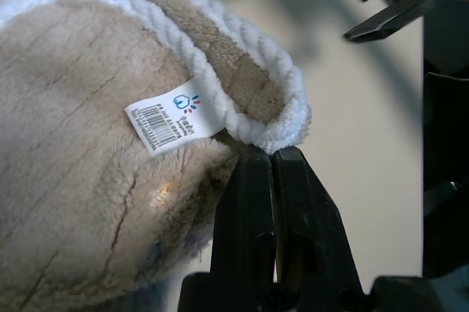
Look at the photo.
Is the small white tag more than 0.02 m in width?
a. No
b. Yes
b
